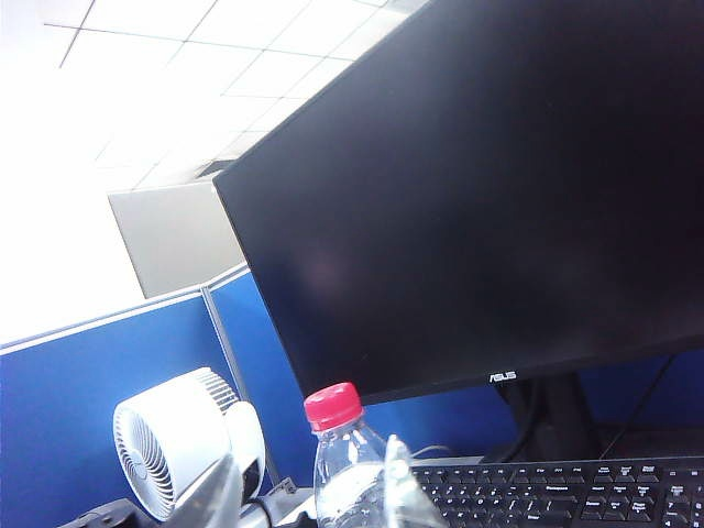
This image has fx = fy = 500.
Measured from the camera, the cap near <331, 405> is 26.2 centimeters away.
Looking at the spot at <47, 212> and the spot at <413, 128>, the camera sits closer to the spot at <413, 128>.
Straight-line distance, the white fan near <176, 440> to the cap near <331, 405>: 55.3 centimeters.
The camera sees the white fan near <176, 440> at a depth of 72.2 centimeters.
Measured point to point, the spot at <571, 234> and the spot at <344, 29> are 279.2 centimeters apart.
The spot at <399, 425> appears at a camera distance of 77.5 centimeters.
